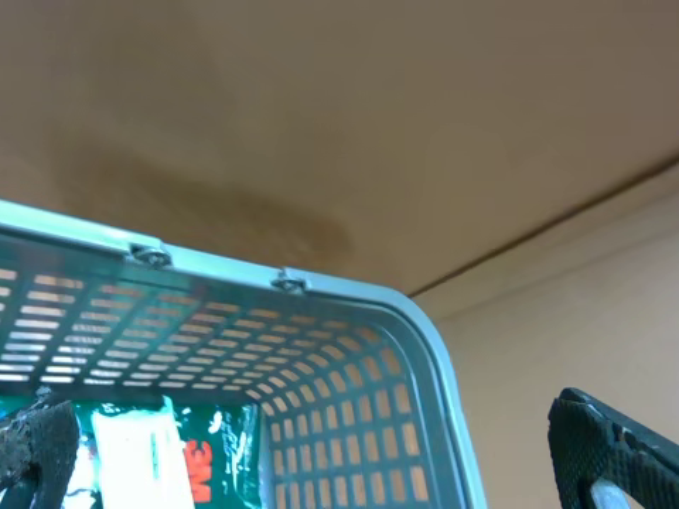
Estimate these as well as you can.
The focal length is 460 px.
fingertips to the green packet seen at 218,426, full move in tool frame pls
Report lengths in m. 0.103 m to the left, then 0.307 m down, then 0.288 m forward
